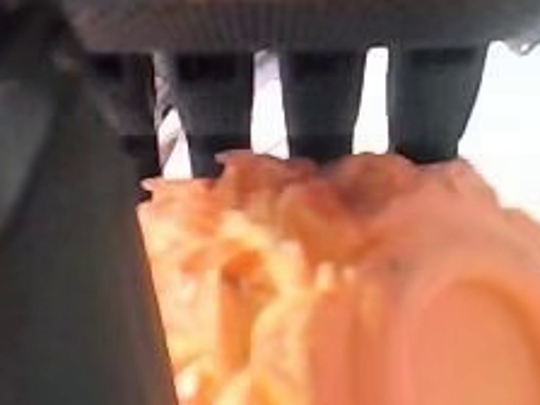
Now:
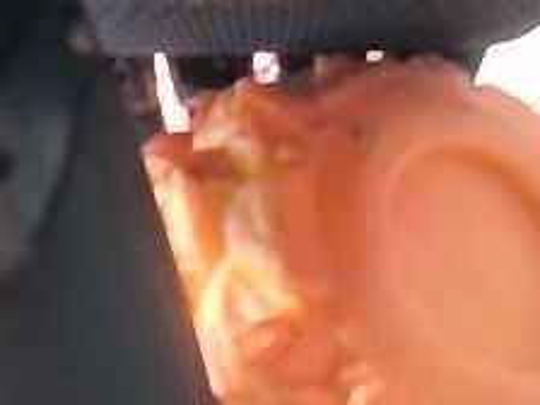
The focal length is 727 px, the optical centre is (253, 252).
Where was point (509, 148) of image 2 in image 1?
moved
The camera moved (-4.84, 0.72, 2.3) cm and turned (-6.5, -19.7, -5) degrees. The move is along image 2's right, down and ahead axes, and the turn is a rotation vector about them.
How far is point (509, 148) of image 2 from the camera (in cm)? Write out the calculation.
Match in image 1: it moved, so can't triangulate
Depth by eye ≈ 10.0 cm
